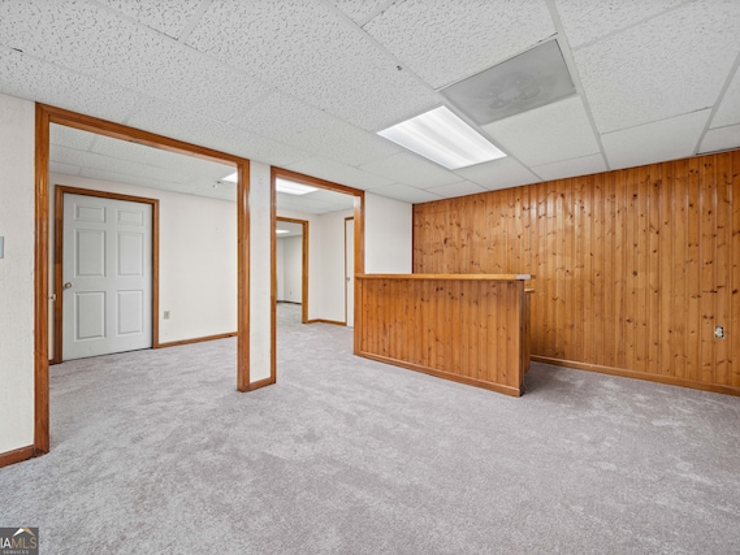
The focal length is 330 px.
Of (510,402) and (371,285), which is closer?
(510,402)

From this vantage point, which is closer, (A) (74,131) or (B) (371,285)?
(A) (74,131)

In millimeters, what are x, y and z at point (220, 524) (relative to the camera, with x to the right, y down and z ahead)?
(-647, 1069, 1429)

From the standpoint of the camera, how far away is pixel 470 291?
322 centimetres

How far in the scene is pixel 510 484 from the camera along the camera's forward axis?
5.52ft

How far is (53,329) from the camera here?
3.74 metres

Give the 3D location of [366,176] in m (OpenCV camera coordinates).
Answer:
(-0.04, -1.15, 3.72)

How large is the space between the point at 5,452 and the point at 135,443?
648 mm

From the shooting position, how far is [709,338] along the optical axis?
3034mm

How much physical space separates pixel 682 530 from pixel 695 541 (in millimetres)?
54

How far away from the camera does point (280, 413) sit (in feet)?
8.27

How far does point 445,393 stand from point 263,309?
1.87 m

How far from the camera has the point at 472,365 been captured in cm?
318

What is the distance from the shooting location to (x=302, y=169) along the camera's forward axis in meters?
3.45

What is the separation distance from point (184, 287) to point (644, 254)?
5753 millimetres

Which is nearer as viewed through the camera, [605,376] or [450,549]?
[450,549]

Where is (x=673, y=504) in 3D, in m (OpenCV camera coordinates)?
(1.41, 1.06, 1.53)

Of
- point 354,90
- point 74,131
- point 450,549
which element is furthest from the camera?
point 74,131

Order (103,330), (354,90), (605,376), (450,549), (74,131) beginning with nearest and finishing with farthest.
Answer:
(450,549)
(354,90)
(74,131)
(605,376)
(103,330)

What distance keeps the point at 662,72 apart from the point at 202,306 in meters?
5.50

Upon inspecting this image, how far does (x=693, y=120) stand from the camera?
2303 millimetres

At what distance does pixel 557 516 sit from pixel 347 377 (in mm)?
2180

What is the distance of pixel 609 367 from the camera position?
11.6 ft
